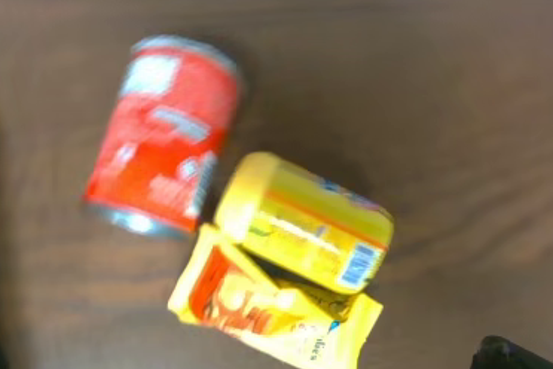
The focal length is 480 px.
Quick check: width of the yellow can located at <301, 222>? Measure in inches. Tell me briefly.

Somewhere near 2.2 inches.

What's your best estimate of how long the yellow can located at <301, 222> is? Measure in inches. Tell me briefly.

About 3.6 inches.

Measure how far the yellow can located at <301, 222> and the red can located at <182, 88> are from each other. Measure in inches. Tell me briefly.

That's roughly 3.9 inches.

